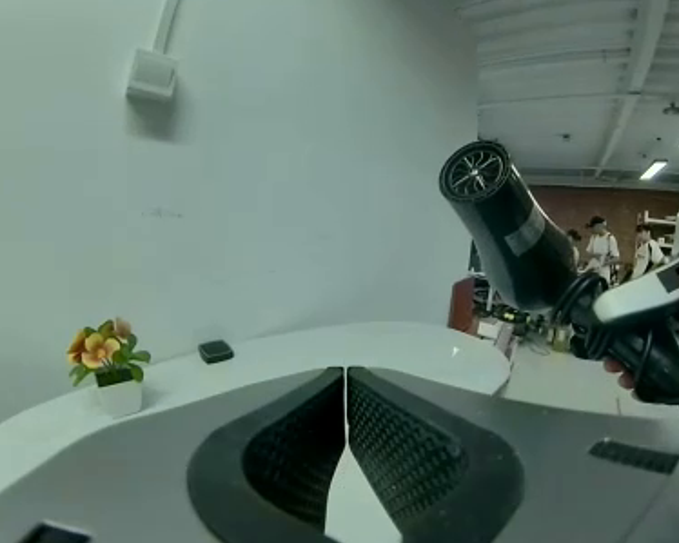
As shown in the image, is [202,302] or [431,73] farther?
[431,73]

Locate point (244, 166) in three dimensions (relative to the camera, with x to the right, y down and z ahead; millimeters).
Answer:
(-220, -238, 577)

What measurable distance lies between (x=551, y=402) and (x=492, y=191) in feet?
9.115

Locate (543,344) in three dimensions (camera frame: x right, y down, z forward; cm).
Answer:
(262.2, 100.1, 304.7)

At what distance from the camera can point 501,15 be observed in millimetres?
1219

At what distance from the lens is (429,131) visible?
115.8cm

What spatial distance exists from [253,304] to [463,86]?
1764mm

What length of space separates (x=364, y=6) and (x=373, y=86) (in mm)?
314

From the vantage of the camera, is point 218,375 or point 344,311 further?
point 344,311

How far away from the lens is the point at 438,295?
154.8cm

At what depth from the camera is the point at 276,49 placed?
551mm

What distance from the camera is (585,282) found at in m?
0.176

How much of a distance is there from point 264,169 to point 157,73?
312mm

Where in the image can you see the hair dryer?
(505, 220)

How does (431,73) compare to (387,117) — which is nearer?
(387,117)

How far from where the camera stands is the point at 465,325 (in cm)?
184.5

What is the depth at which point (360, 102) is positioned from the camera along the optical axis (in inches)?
31.44

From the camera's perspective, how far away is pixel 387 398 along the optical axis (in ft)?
0.282
